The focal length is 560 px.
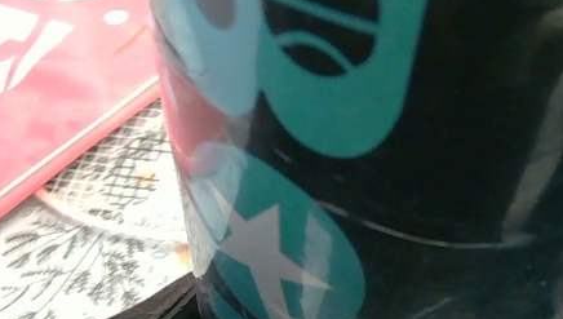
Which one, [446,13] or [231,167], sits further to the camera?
[231,167]

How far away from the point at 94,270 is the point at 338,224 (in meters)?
0.336

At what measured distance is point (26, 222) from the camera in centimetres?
39.9

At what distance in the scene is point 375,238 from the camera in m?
0.067

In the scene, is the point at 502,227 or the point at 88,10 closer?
the point at 502,227

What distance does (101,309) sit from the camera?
0.357m

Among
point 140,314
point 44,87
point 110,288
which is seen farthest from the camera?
point 44,87

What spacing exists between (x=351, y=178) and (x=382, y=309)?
0.022m

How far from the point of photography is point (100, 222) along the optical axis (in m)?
0.389

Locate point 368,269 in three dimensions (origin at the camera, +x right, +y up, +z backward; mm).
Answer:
(11, -14, -70)

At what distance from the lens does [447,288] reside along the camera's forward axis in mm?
69

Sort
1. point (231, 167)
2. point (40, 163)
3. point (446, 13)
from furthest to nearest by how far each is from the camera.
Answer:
point (40, 163)
point (231, 167)
point (446, 13)

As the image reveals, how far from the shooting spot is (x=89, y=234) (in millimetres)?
388

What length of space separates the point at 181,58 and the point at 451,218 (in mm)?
37

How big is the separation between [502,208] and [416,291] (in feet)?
0.056

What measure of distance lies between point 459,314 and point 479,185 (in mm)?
24

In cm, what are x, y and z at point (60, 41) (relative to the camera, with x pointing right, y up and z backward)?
(-16.1, 8.6, -45.3)

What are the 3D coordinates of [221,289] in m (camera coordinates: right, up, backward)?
(-0.010, -0.022, -0.094)

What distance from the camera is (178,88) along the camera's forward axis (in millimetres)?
73

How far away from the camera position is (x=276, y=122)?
0.064 metres

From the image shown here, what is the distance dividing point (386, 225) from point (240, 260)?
0.088 ft

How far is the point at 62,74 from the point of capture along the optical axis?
1.426ft

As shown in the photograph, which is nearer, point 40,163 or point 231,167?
point 231,167
